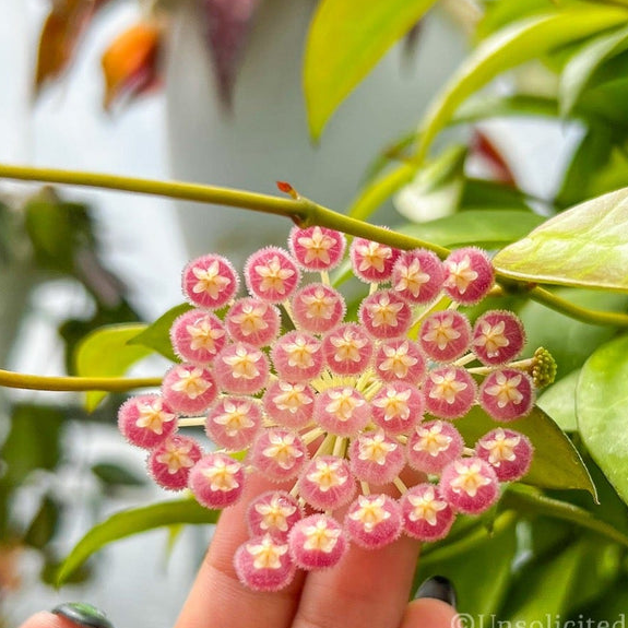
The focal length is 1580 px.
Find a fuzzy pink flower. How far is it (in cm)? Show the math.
Position in the image: (338, 400)
Edge pixels: (122, 431), (551, 365)
Size in the image = √((551 − 122)² + (431 − 365)²) = 434 px
True size ≈ 6.7 cm
Distance from the camera = focal length × true size ÷ size in the image = 1580 × 6.7 ÷ 434 = 24.4 cm
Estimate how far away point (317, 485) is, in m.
0.239
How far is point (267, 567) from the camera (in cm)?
24.2
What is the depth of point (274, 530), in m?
0.245
